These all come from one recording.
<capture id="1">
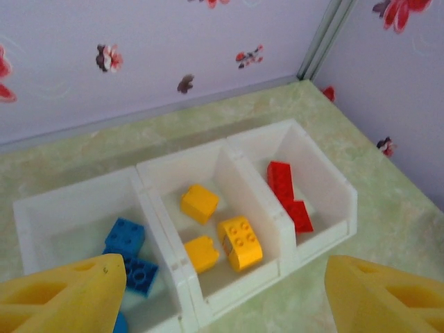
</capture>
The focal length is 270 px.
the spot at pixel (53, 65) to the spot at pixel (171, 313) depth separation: 6 centimetres
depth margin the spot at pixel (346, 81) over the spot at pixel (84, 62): 21 centimetres
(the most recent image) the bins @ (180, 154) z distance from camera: 33 centimetres
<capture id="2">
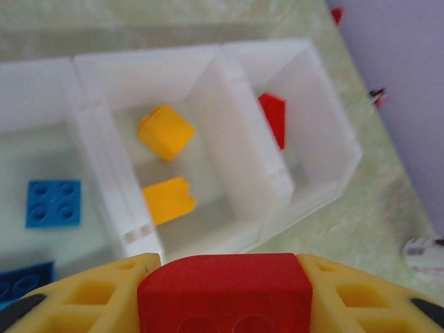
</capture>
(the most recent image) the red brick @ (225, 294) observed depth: 7 centimetres
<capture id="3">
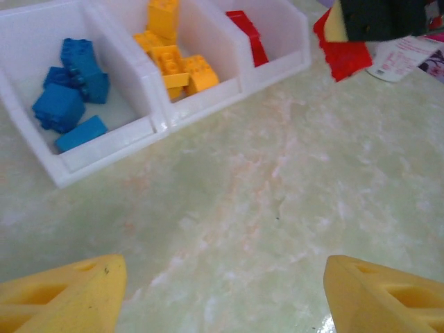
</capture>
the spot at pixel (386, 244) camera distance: 31 centimetres
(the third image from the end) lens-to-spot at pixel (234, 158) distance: 35 centimetres
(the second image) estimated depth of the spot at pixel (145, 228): 17 centimetres
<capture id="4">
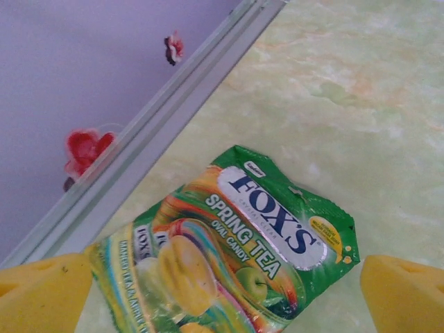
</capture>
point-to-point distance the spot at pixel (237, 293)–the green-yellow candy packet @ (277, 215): 6 centimetres
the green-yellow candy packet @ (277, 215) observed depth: 20 centimetres
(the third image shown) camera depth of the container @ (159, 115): 28 centimetres
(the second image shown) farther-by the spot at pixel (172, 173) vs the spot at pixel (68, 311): 21 centimetres
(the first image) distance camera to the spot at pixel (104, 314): 8 centimetres
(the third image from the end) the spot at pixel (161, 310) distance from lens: 7 centimetres
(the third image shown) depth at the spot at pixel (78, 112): 30 centimetres
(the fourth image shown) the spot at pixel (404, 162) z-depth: 23 centimetres
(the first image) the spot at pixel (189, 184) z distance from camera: 39 centimetres
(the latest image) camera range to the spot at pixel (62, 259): 8 centimetres
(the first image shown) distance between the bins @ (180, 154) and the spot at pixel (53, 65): 21 centimetres
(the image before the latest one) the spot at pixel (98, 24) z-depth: 29 centimetres
